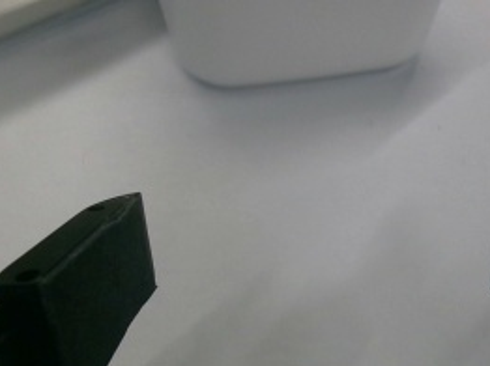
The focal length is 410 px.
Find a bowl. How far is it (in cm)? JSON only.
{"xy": [298, 38], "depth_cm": 16.9}
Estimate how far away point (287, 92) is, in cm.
18.3
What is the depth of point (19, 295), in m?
0.063
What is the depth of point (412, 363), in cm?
12.5
